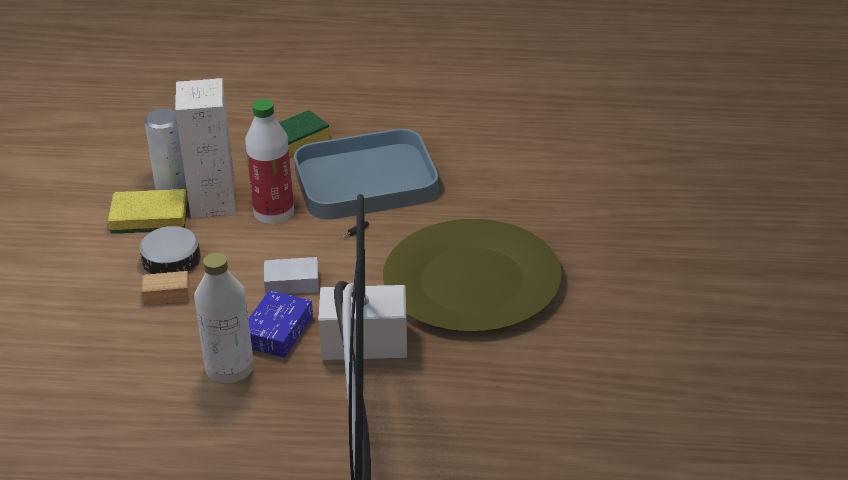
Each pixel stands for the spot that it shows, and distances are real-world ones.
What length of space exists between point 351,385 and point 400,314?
11.85 inches

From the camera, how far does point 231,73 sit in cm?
271.0

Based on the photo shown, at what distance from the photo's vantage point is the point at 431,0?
2894 millimetres

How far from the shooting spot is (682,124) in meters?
2.550

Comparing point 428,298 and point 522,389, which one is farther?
point 428,298

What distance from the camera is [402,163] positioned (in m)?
2.478

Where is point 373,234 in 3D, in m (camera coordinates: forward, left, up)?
(2.340, 0.075, 0.008)

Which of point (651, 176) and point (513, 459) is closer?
point (513, 459)

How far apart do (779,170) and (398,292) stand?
0.692 m

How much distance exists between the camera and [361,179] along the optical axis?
244.7 centimetres

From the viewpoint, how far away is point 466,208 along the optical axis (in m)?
2.385

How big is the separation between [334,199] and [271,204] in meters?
0.109

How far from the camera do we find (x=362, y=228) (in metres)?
1.821

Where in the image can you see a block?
[166, 288]

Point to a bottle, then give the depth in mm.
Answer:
(223,322), 2028 mm

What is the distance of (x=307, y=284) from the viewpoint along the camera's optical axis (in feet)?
7.305

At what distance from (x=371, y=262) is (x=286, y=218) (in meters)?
0.169

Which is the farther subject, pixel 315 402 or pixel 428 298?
pixel 428 298

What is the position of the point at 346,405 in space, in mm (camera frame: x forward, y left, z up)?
(2052, 101, -215)
